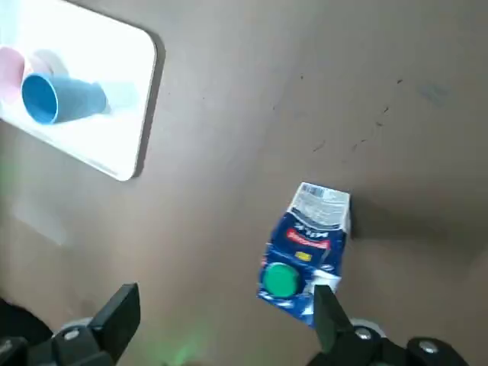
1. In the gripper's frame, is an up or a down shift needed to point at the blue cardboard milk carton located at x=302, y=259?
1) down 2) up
1
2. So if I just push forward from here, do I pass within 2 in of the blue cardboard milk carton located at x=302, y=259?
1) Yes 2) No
2
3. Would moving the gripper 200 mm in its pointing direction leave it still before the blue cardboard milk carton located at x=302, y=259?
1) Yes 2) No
2
